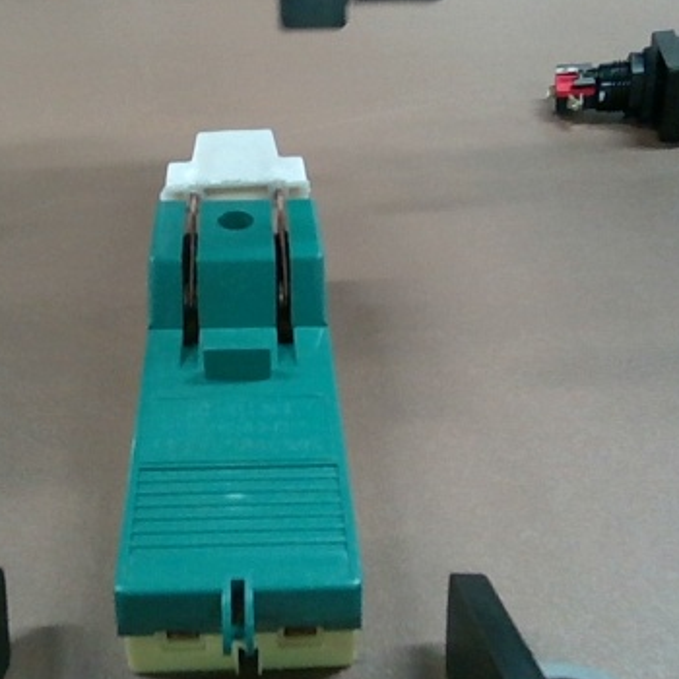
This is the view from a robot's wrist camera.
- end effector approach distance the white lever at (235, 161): 5.0 cm.
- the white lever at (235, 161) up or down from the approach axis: Up.
